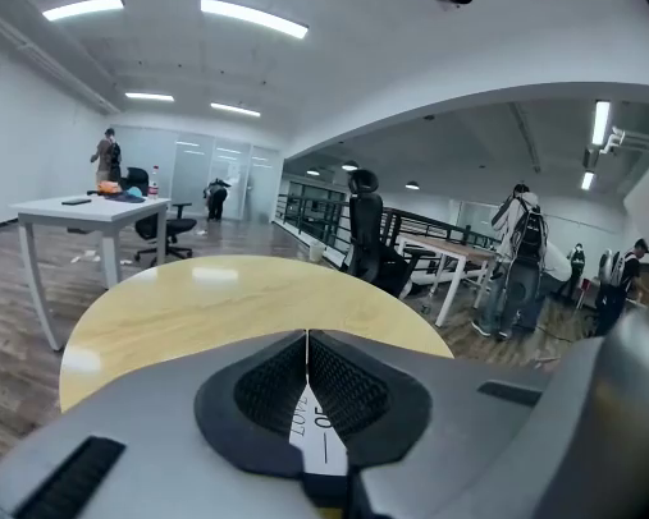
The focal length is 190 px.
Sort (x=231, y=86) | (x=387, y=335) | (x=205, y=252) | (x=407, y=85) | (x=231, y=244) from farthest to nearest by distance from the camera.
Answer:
(x=231, y=86), (x=231, y=244), (x=205, y=252), (x=407, y=85), (x=387, y=335)

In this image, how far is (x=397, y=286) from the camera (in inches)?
50.89

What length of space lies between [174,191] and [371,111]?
17.094 feet

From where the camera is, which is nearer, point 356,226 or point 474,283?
point 356,226

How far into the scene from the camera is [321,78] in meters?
3.098

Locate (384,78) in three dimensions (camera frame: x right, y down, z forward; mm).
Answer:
(896, -2446, 1958)

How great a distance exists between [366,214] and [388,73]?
2.342 metres

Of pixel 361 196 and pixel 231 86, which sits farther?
pixel 231 86

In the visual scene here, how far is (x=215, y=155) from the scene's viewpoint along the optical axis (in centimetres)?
443.9

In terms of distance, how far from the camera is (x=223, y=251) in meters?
2.589

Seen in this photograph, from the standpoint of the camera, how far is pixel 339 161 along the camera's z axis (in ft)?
18.555

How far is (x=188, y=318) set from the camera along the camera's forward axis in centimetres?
25.2

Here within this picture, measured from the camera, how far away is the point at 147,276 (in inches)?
12.05

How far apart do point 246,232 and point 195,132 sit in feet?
11.155

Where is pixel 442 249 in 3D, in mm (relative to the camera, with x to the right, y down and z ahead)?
(1161, -73, 1781)

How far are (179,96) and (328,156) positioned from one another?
15.570ft

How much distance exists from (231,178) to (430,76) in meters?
5.181

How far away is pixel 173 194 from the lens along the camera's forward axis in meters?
4.227

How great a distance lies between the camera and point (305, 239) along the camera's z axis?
4.090 metres

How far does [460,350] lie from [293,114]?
259.28 inches

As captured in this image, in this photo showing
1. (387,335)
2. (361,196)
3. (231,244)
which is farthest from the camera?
(231,244)

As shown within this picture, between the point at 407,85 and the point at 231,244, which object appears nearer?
the point at 407,85

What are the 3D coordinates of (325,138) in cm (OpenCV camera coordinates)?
(6.0, -235.2, 334.4)
